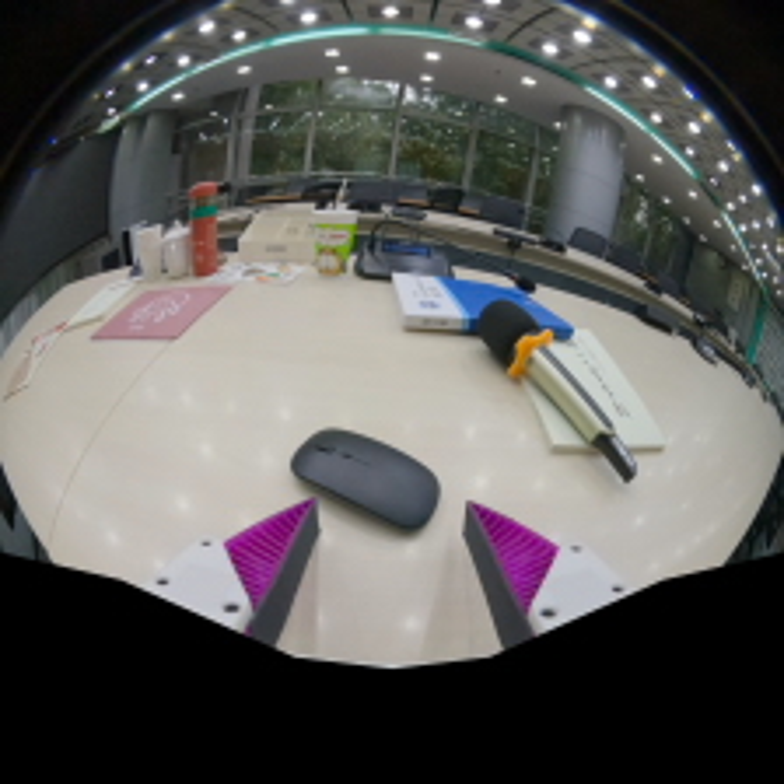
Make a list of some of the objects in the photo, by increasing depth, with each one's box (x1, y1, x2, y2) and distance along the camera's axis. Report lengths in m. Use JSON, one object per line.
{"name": "black computer mouse", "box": [290, 430, 441, 528], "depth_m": 0.208}
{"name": "microphone with black foam", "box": [476, 301, 637, 483], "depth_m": 0.341}
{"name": "pale green notebook", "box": [525, 329, 665, 452], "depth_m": 0.398}
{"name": "pink folder", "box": [91, 287, 231, 340], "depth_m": 0.408}
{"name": "blue and white box", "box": [392, 273, 574, 340], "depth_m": 0.446}
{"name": "red cylindrical bottle", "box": [189, 182, 217, 276], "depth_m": 0.448}
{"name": "white cup", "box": [161, 228, 189, 280], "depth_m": 0.492}
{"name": "green and white carton", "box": [312, 210, 357, 276], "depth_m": 0.498}
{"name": "beige box", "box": [238, 206, 315, 266], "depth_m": 0.638}

